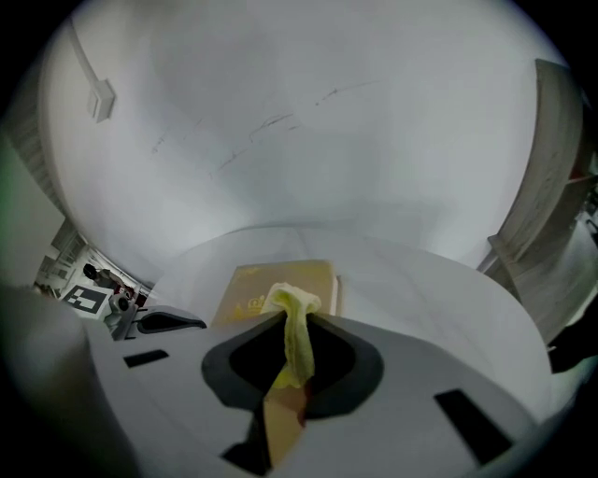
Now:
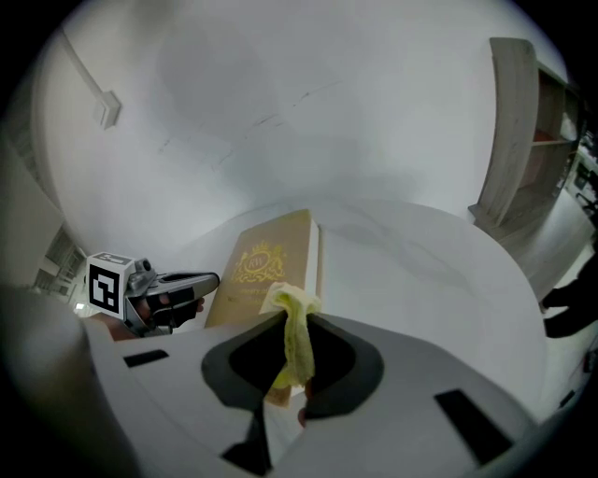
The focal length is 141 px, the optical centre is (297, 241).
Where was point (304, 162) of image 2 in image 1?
[321, 177]
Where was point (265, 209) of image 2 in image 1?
[270, 229]
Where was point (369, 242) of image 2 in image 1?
[403, 313]
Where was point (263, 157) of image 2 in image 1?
[271, 166]
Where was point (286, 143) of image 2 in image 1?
[302, 151]
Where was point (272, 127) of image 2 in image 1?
[285, 130]
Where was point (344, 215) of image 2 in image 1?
[372, 263]
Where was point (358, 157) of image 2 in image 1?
[387, 177]
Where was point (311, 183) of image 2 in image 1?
[327, 202]
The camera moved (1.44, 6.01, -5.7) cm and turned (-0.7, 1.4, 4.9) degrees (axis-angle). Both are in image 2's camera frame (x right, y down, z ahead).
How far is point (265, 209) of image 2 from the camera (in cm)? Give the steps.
Same point in image 1: (270, 229)
Lens distortion: small
With the camera's turn undone = (270, 229) rotated by (0.7, -1.4, -4.9) degrees = (265, 230)
Parallax in y = 230 - 209 = 21 px
Pixels from centre = 230 - 241 = -11 px
Depth = (focal length * move down - pixels from centre * move ahead) / parallax = (141 * 6.01 - (-11) * (-5.7)) / 21 = (847.41 - 62.7) / 21 = 784.71 / 21 = 37.4 cm
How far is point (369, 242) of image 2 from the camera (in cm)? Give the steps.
Same point in image 1: (403, 313)
Lens distortion: too large to triangulate
Estimated depth ≈ 17.2 cm
